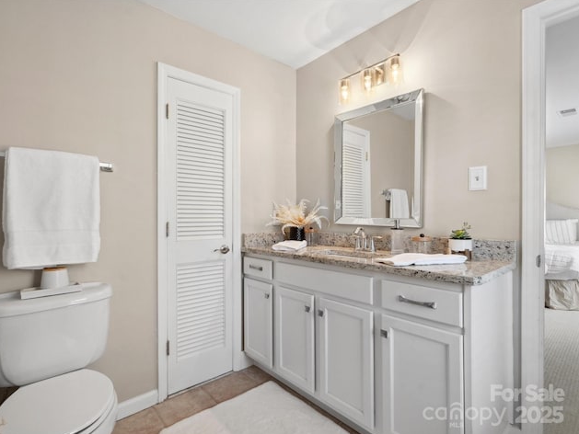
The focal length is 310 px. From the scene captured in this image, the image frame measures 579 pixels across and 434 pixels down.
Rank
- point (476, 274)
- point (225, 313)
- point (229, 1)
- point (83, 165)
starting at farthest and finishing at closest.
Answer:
point (225, 313), point (229, 1), point (83, 165), point (476, 274)

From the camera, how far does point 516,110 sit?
1536mm

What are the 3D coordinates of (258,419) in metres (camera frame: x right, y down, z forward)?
(-0.18, 1.14, 1.76)

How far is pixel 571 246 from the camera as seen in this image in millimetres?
3955

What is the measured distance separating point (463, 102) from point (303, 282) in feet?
4.40

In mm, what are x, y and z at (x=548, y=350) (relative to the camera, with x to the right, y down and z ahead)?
(2027, 1050, 2448)

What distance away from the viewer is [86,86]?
1.71 metres

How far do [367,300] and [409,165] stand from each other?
3.04 ft

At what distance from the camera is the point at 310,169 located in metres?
2.63

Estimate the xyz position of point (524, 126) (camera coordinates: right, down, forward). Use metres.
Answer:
(1.13, -0.43, 1.50)

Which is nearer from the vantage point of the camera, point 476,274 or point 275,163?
point 476,274

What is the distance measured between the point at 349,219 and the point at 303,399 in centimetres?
123

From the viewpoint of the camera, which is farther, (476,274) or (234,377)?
(234,377)

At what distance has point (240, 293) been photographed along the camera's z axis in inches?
92.0

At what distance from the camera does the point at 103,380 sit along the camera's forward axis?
1339 millimetres

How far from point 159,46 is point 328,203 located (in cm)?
157

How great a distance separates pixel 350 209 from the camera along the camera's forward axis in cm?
233

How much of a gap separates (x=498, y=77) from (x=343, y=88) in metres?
1.00

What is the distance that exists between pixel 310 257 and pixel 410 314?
0.60m

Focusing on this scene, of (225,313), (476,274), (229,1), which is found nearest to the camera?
(476,274)

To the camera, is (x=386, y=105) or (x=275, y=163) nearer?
(x=386, y=105)

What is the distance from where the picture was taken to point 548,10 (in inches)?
57.0

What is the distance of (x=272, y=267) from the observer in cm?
207
